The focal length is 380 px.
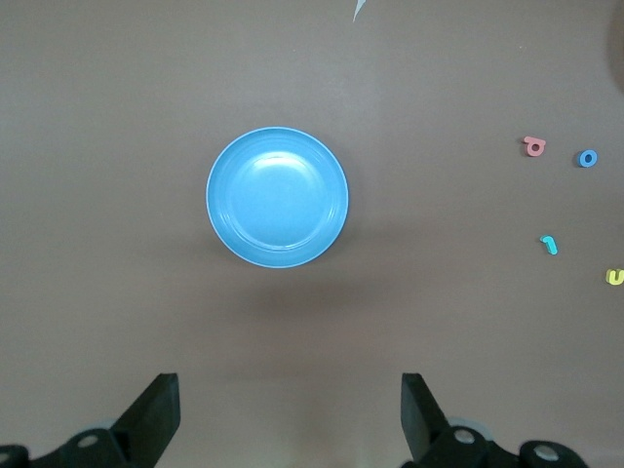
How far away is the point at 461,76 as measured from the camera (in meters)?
0.522

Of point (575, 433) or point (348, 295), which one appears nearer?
point (348, 295)

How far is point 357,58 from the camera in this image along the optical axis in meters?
0.515

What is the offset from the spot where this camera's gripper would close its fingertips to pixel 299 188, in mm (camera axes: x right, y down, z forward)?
(-11, -133, 378)

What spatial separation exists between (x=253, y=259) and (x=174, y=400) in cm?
40.1

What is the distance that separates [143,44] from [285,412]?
0.593 m

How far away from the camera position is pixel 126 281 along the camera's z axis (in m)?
0.572

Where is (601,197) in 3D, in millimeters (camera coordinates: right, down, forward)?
(429, -61, 561)

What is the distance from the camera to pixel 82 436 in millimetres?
105

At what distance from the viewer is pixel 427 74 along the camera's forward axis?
52.1cm

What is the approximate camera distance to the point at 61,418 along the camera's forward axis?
24.37 inches

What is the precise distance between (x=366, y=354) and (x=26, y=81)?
24.73 inches

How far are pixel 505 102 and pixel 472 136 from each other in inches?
2.53

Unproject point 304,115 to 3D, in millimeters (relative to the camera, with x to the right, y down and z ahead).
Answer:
(-15, -172, 529)

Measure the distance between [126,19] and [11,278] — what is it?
416mm

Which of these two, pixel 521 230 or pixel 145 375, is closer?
pixel 521 230

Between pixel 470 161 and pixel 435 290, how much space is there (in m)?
0.200

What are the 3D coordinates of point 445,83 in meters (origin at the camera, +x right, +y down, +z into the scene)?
(0.181, -0.216, 0.524)

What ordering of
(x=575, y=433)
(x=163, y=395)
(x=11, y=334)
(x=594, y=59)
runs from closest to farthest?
(x=163, y=395) < (x=594, y=59) < (x=11, y=334) < (x=575, y=433)

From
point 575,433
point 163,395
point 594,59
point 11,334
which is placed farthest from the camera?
point 575,433

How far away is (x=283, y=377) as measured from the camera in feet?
2.004

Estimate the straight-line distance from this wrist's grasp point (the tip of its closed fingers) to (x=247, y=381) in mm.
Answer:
488

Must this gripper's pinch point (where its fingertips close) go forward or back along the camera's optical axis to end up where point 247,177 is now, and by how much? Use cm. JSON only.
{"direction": "forward", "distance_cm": 37.4}

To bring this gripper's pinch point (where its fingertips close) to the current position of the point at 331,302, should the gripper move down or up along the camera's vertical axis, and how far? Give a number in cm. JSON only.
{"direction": "down", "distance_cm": 3.7}

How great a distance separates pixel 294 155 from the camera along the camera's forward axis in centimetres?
53.3

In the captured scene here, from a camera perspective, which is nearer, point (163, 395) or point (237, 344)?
point (163, 395)

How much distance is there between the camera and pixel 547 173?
552mm
